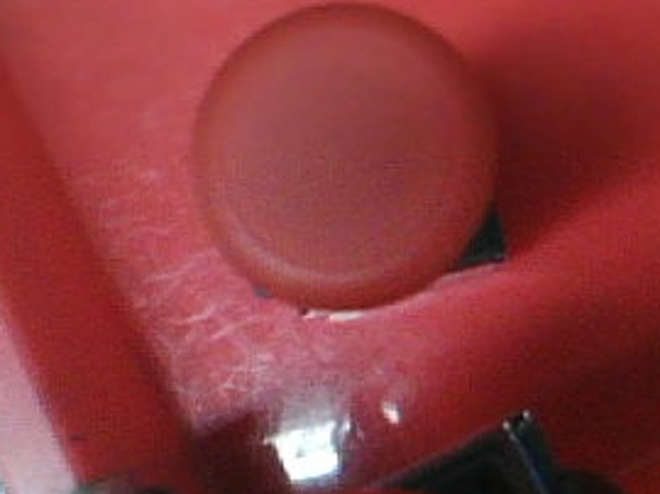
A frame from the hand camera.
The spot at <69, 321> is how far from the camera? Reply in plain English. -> The spot at <69, 321> lies at roughly 212 millimeters from the camera.
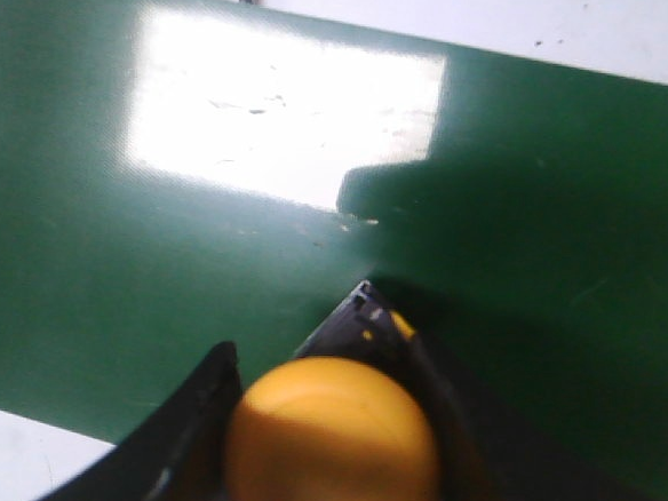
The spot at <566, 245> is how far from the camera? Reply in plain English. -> The spot at <566, 245> lies at roughly 168 millimeters from the camera.
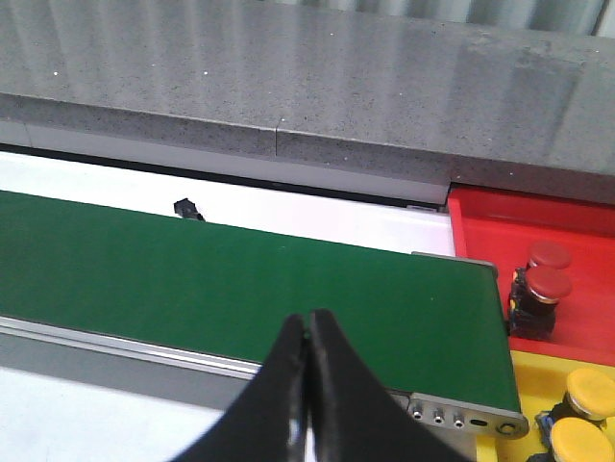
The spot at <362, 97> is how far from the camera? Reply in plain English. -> The spot at <362, 97> lies at roughly 672 millimeters from the camera.
